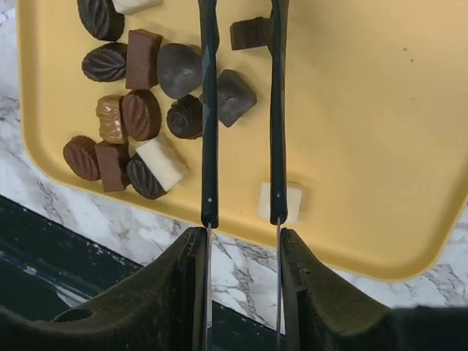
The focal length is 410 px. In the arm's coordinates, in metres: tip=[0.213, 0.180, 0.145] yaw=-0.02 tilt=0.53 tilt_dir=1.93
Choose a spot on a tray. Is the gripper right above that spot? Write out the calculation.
Tray: at (419, 32)
Spot straight below the gripper: (292, 140)
Offset right in the image: about 0.071 m
Offset up in the image: about 0.066 m
Image right, in the arm's axes = (cos(yaw), sin(yaw)) = (cos(-0.02), sin(-0.02)) = (1.000, -0.020)
Image up, in the arm's axes = (-sin(yaw), cos(yaw)) = (0.020, 1.000)
Move = offset right * image right + offset up * image up = 0.071 * (1.000, -0.020) + 0.066 * (0.020, 1.000) = (0.072, 0.065) m
New position = tip + move = (0.213, 0.180) + (0.072, 0.065) = (0.285, 0.245) m
Distance to move = sqrt(0.072^2 + 0.065^2) = 0.097 m
Lined up (within 0.02 m)? 0.097 >= 0.02, so no
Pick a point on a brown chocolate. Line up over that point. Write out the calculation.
Brown chocolate: at (81, 147)
Spot straight below the gripper: (292, 140)
Offset right in the image: about -0.149 m
Offset up in the image: about -0.009 m
Image right, in the arm's axes = (cos(yaw), sin(yaw)) = (cos(-0.02), sin(-0.02)) = (1.000, -0.020)
Image up, in the arm's axes = (-sin(yaw), cos(yaw)) = (0.020, 1.000)
Move = offset right * image right + offset up * image up = -0.149 * (1.000, -0.020) + (-0.009) * (0.020, 1.000) = (-0.149, -0.006) m
New position = tip + move = (0.213, 0.180) + (-0.149, -0.006) = (0.064, 0.174) m
Distance to move = sqrt((-0.149)^2 + (-0.006)^2) = 0.149 m
Already lined up (within 0.02 m)? 0.149 >= 0.02, so no
